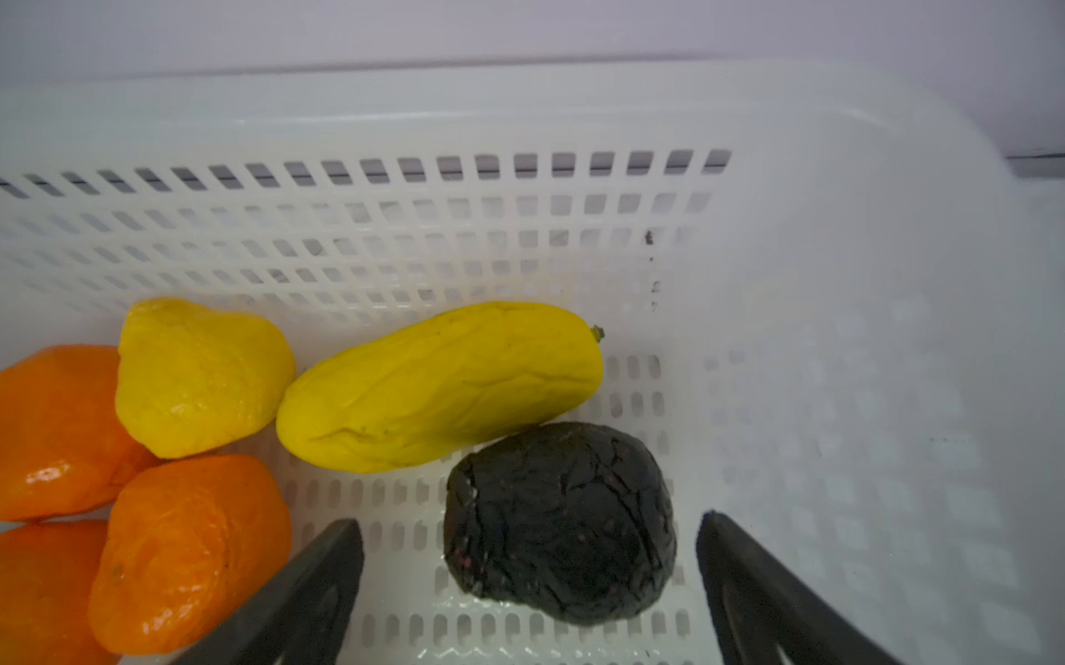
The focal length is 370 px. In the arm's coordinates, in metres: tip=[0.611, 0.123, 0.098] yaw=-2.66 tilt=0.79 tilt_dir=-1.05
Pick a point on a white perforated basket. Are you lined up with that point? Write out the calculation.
White perforated basket: at (771, 218)
Going straight down, the gripper lands at: (524, 526)
Error right in the image ≈ 0.076 m
Error up in the image ≈ 0.080 m
Image right, in the arm's axes = (cos(yaw), sin(yaw)) = (cos(-2.66), sin(-2.66)) = (-0.886, -0.463)
Image up, in the arm's axes = (-sin(yaw), cos(yaw)) = (0.463, -0.886)
Move = error right * image right + error up * image up = 0.076 * (-0.886, -0.463) + 0.080 * (0.463, -0.886) = (-0.030, -0.106) m
Goal = tip + move = (0.611, 0.123) + (-0.030, -0.106) = (0.581, 0.017) m
Length of the move = sqrt((-0.030)^2 + (-0.106)^2) = 0.110 m
Lined up (within 0.02 m)? 0.110 >= 0.02, so no
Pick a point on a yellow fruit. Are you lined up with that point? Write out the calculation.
Yellow fruit: at (490, 368)
Going straight down, the gripper lands at: (524, 526)
Error right in the image ≈ -0.011 m
Error up in the image ≈ 0.043 m
Image right, in the arm's axes = (cos(yaw), sin(yaw)) = (cos(-2.66), sin(-2.66)) = (-0.886, -0.463)
Image up, in the arm's axes = (-sin(yaw), cos(yaw)) = (0.463, -0.886)
Move = error right * image right + error up * image up = -0.011 * (-0.886, -0.463) + 0.043 * (0.463, -0.886) = (0.030, -0.033) m
Goal = tip + move = (0.611, 0.123) + (0.030, -0.033) = (0.641, 0.090) m
Length of the move = sqrt(0.030^2 + (-0.033)^2) = 0.045 m
Lined up (within 0.02 m)? 0.045 >= 0.02, so no
